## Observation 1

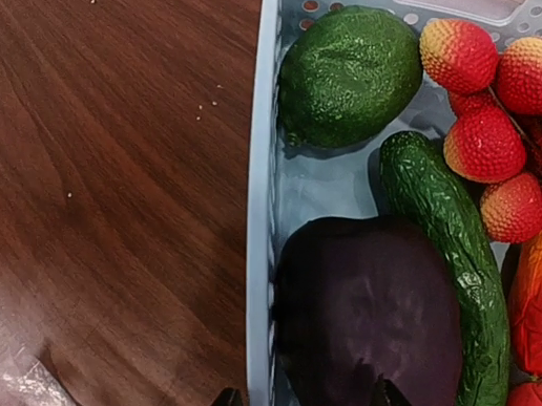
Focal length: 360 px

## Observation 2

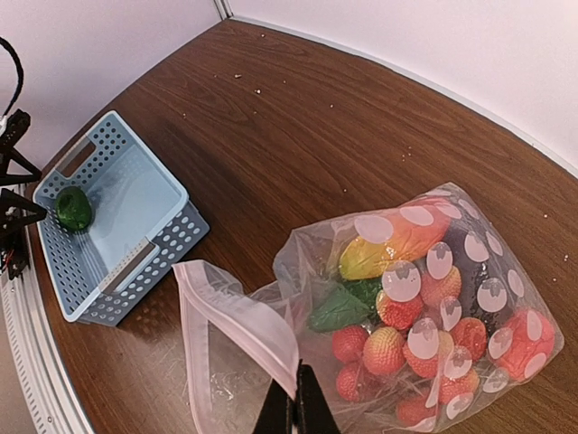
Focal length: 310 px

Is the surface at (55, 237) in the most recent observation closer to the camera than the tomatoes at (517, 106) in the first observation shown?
no
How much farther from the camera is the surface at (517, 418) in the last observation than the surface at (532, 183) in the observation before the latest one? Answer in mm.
69 millimetres
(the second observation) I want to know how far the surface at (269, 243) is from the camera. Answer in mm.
354 millimetres
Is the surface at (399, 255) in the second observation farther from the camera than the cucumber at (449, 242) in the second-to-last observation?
yes
